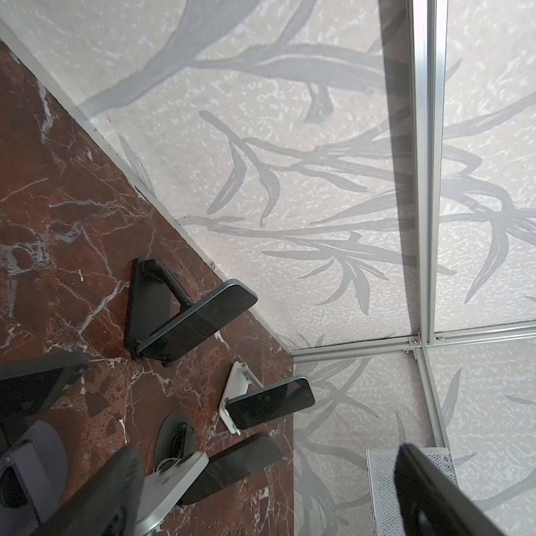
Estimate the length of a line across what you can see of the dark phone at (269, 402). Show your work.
True span ≈ 14.4 cm
Opposite edges: (230, 417), (310, 388)
Span in pixels = √((310 - 230)² + (417 - 388)²) = 85 px
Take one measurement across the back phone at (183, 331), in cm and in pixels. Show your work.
True span ≈ 14.6 cm
Opposite edges: (148, 357), (246, 287)
Span in pixels = √((246 - 148)² + (357 - 287)²) = 120 px
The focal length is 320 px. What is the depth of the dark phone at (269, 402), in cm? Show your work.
Distance from the camera = focal length × true span / span in pixels = 320 × 14.4 / 85 = 54.2 cm
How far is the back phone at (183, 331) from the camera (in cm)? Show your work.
Distance from the camera = focal length × true span / span in pixels = 320 × 14.6 / 120 = 38.9 cm
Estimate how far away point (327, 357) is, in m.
0.986
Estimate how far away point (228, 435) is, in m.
0.570
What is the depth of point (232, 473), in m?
0.401
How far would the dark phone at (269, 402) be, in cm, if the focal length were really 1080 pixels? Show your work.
Distance from the camera = focal length × true span / span in pixels = 1080 × 14.4 / 85 = 183.0 cm
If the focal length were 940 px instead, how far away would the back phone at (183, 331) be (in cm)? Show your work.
Distance from the camera = focal length × true span / span in pixels = 940 × 14.6 / 120 = 114.4 cm
